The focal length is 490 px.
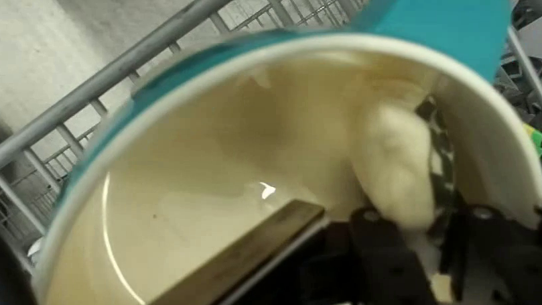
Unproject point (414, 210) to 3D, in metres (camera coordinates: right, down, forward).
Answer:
(0.040, 0.016, 0.136)

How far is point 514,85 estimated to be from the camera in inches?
22.89

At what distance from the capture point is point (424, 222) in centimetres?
13.6

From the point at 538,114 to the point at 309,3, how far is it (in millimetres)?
455

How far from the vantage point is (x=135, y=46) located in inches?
7.43

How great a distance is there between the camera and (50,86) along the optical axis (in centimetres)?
106.5

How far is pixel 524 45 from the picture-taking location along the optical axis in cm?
57.3

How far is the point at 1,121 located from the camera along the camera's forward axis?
3.685 ft

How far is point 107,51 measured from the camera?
39.70 inches

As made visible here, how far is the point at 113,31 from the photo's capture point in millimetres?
991

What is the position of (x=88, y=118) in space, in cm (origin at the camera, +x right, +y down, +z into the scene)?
(-38.1, -7.2, 107.8)
